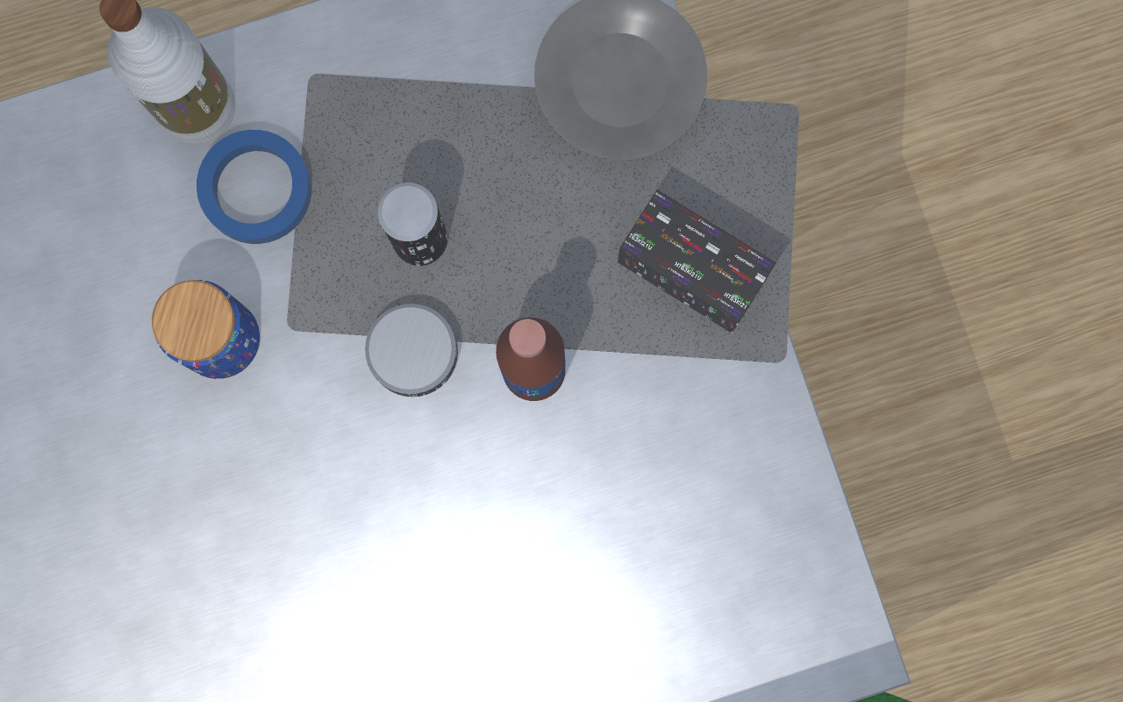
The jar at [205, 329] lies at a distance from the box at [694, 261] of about 0.4 m.
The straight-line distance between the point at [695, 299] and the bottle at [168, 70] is 0.5 m.
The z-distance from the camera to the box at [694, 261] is 1.6 m.
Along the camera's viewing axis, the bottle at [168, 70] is 1.5 m out.
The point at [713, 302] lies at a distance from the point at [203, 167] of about 0.5 m.
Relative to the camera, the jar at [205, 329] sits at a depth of 1.6 m.
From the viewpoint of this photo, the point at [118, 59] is 1.5 m away.
